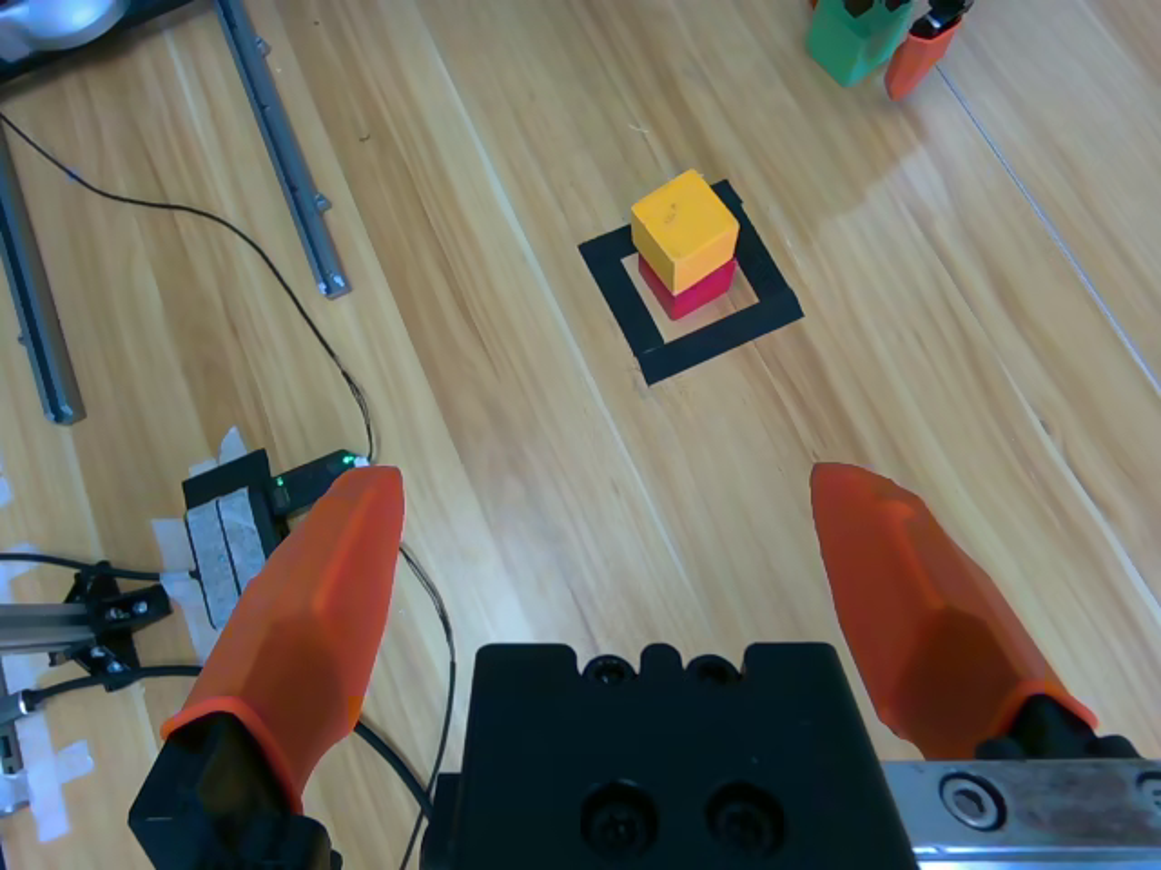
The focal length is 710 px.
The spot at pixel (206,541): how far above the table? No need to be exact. 2 cm
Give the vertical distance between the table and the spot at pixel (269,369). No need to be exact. 0 cm
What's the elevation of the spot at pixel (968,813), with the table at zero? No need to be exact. 32 cm
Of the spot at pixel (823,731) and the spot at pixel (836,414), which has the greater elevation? the spot at pixel (823,731)
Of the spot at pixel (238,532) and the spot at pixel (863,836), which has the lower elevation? the spot at pixel (238,532)
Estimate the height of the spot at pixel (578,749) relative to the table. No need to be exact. 33 cm
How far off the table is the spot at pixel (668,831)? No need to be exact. 34 cm
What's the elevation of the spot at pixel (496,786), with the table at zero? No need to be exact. 33 cm
